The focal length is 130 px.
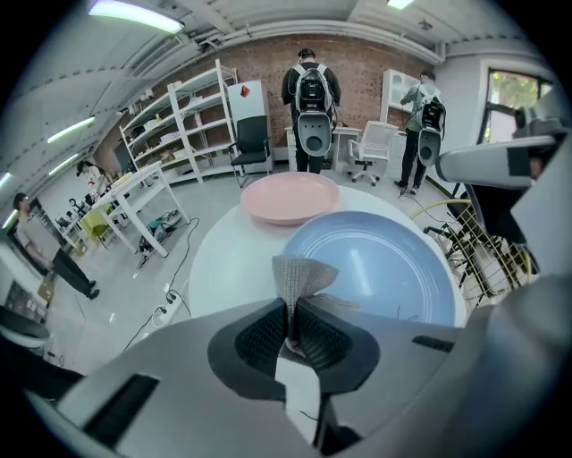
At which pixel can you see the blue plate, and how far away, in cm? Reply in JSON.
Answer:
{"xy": [384, 268], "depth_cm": 19.0}

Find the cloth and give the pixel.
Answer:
[302,275]

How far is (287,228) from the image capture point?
27.3 centimetres

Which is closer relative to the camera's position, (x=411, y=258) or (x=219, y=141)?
(x=411, y=258)

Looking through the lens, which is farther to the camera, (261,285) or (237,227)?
(237,227)

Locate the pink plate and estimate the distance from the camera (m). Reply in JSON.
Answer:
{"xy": [291, 196], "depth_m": 0.367}

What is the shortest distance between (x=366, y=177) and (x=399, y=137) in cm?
87.9

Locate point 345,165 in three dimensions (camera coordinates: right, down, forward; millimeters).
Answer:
(1004, -1142, 2135)

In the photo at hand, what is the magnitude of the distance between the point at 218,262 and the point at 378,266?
0.280 meters

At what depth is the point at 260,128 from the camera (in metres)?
1.628

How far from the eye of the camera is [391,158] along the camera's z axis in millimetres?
1773

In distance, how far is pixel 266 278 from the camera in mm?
204

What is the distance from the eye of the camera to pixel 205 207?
164.5 cm

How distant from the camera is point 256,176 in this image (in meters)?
2.160

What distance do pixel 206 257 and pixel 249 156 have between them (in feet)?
5.897

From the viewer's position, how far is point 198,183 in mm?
2272

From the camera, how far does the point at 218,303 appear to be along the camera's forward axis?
0.582ft

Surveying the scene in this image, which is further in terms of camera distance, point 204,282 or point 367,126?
point 367,126

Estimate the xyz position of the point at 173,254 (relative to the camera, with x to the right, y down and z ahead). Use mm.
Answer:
(-1132, 234, 1097)

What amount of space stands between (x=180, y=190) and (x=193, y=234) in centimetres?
162.6
